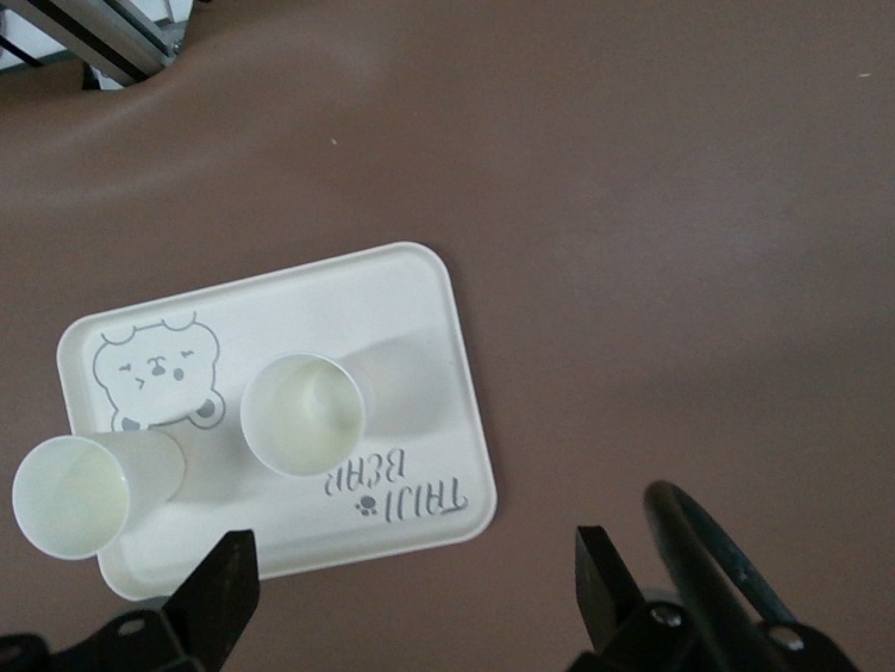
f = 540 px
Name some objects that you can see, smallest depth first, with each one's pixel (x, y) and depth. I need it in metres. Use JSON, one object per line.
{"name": "white plastic cup", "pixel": [73, 497], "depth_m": 0.362}
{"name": "white rectangular tray", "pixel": [421, 473], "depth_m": 0.401}
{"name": "white plastic cup", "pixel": [302, 413], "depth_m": 0.407}

